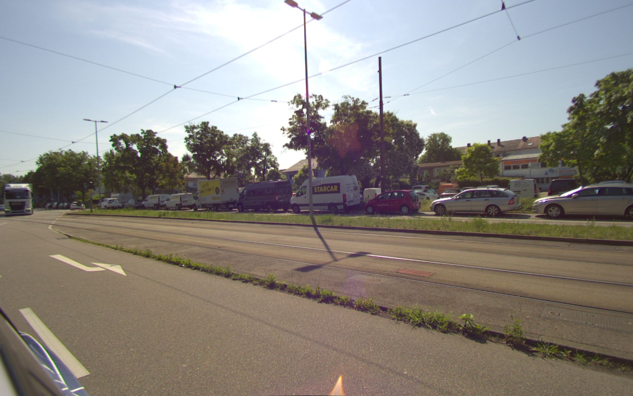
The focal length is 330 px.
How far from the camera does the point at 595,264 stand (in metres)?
5.98

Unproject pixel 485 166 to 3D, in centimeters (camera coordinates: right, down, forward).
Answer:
(2140, -359, 4044)

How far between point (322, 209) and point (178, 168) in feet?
96.4

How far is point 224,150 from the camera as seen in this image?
105ft

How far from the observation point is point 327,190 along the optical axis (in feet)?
76.9

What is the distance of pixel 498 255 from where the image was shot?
7081 mm

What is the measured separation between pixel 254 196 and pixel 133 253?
64.4 ft

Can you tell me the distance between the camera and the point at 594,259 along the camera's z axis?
6.40 metres

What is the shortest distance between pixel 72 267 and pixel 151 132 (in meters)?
49.8

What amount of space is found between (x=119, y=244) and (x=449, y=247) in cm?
1063

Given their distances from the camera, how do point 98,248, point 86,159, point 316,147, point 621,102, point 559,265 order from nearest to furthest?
1. point 559,265
2. point 98,248
3. point 621,102
4. point 316,147
5. point 86,159

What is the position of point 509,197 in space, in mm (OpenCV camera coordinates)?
(9907, 24, 16487)

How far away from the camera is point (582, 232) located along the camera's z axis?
8.53 meters

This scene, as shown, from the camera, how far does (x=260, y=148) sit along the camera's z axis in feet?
101

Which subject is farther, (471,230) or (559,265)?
(471,230)

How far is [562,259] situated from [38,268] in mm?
11419

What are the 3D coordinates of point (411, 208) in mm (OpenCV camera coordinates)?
(6038, 680, 19806)

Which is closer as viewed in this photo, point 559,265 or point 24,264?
point 559,265

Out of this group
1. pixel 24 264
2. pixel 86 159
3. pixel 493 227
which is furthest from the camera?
pixel 86 159

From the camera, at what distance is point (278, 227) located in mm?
14918

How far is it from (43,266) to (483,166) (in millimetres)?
43235

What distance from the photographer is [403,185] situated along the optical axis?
235 feet

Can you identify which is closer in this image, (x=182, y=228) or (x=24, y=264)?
(x=24, y=264)
